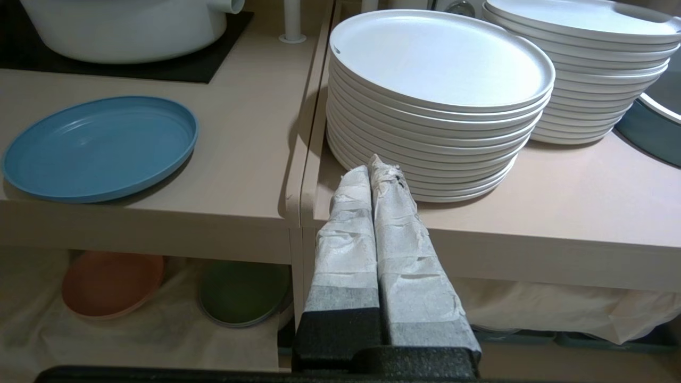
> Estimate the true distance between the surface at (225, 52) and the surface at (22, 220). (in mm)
378 mm
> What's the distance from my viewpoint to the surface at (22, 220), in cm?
35.2 cm
